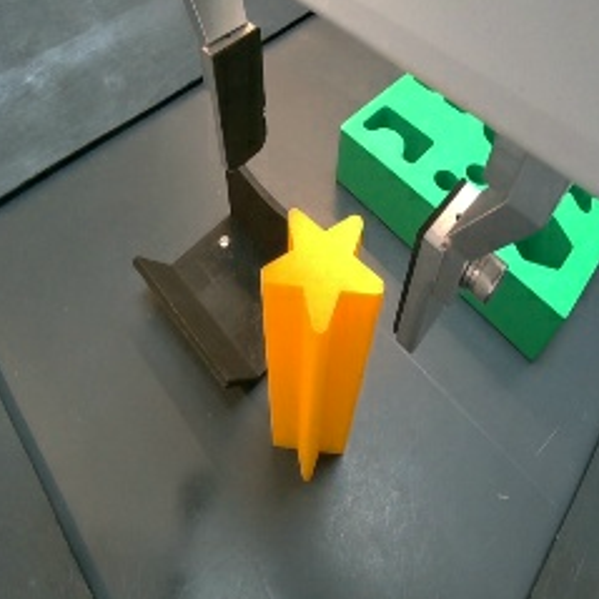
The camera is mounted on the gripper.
(1) What's the depth to point x=109, y=329?
Solution: 330 millimetres
(2) What's the depth to point x=407, y=434?
Solution: 294 millimetres
(3) What's the depth to point x=179, y=73?
Solution: 477 millimetres
(4) What's the depth to point x=394, y=404?
Solution: 304 millimetres
(5) What's the depth to point x=116, y=249?
Solution: 369 millimetres
(6) What's the depth to point x=397, y=88?
Solution: 409 millimetres
(7) What's the distance from my viewpoint to point x=344, y=562?
Solution: 255 millimetres
